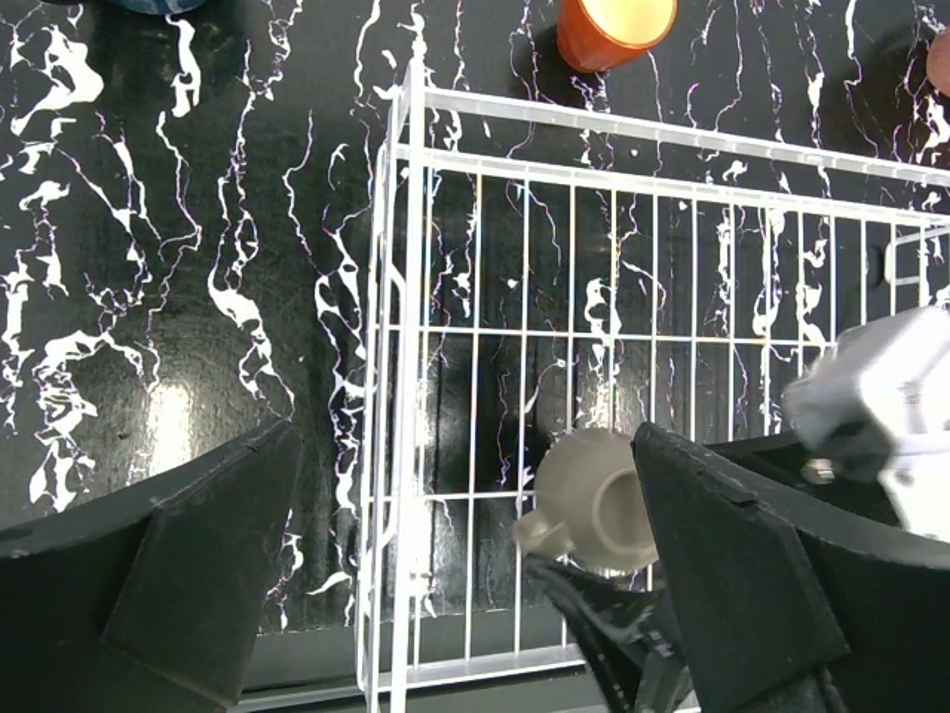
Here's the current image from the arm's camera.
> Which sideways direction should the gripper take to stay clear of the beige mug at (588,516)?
Left.
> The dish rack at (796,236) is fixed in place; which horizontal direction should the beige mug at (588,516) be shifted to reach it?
Right.
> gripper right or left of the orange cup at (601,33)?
Left.
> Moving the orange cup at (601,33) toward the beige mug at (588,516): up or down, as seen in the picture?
Down.
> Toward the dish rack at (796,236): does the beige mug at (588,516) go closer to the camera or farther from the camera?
Farther.
